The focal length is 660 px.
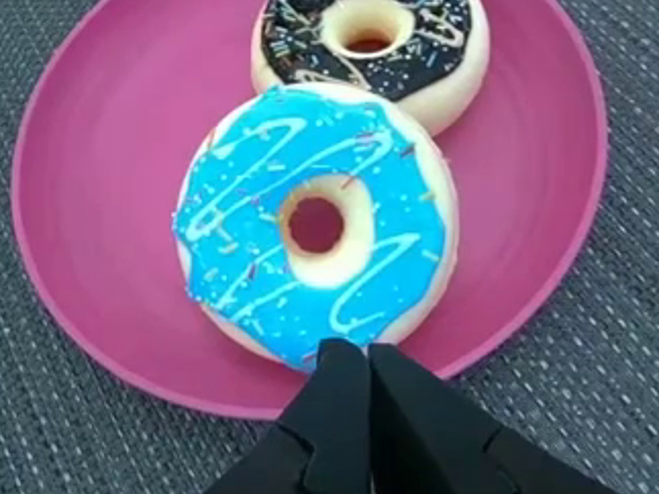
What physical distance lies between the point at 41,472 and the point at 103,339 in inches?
1.98

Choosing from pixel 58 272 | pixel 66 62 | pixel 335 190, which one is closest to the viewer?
pixel 335 190

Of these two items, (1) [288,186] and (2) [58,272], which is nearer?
(1) [288,186]

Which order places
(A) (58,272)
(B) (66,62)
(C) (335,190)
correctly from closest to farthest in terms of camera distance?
(C) (335,190) → (A) (58,272) → (B) (66,62)

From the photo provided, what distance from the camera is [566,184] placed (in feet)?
0.677

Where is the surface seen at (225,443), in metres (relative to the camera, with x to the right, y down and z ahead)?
(-0.032, 0.061, 0.204)

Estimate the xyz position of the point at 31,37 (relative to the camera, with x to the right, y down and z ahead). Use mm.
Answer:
(-131, -92, 287)

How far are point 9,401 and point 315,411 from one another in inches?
6.93

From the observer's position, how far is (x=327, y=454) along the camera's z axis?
0.069m

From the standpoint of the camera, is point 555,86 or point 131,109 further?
point 131,109

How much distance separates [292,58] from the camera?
21.9cm

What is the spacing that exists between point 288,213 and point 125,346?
2.51 inches

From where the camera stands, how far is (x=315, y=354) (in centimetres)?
18.3

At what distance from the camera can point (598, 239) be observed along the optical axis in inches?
8.60

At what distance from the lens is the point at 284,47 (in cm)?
22.1

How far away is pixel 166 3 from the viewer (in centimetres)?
26.3

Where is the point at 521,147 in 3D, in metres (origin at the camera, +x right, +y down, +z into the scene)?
(0.063, -0.032, 0.222)

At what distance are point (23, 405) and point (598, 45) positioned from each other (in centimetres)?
24.0

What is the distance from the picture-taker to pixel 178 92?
256 mm

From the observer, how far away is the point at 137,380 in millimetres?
187

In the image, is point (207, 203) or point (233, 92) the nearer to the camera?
point (207, 203)

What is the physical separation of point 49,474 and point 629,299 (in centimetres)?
19.0

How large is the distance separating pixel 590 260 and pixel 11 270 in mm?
201
